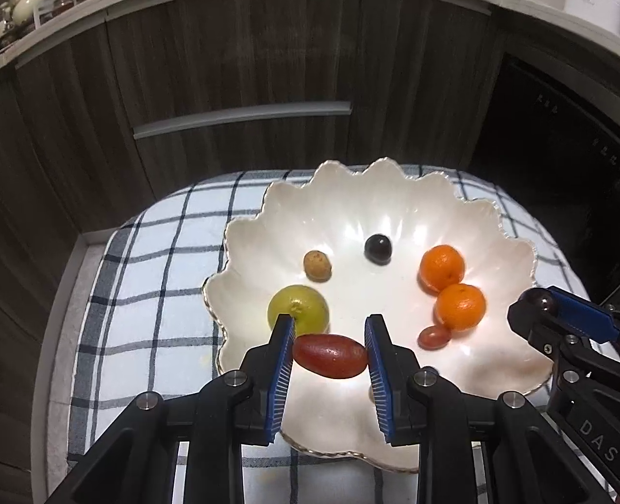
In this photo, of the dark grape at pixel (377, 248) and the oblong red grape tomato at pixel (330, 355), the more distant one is the dark grape.
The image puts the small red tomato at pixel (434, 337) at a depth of 22.7 centimetres.
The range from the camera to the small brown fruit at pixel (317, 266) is 27.1 centimetres.
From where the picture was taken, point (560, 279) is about 27.2 centimetres away.
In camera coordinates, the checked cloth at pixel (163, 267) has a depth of 29.6 centimetres.
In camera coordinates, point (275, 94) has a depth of 65.5 centimetres.
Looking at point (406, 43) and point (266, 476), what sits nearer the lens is point (266, 476).
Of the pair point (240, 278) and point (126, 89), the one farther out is point (126, 89).
